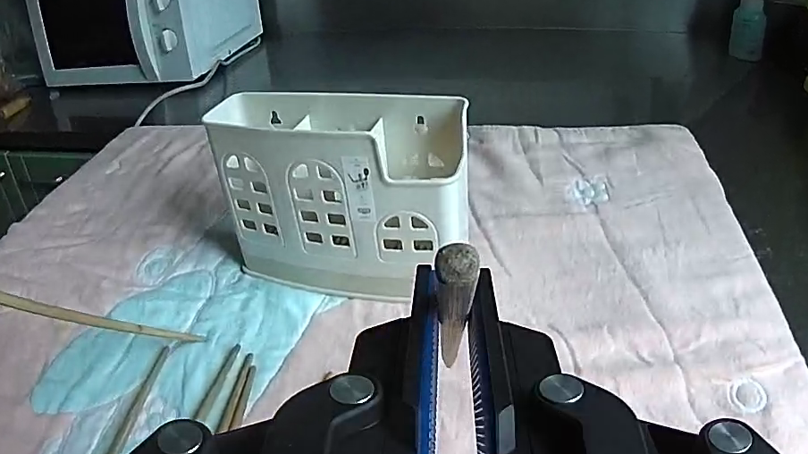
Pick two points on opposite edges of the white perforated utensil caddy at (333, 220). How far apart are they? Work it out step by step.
Physical size ≈ 15.5 cm
Edges: (332, 292), (336, 94)
Size in pixels = √((336 - 332)² + (292 - 94)²) = 198 px
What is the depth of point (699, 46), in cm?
101.8
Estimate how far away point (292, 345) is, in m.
0.372
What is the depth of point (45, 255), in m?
0.457
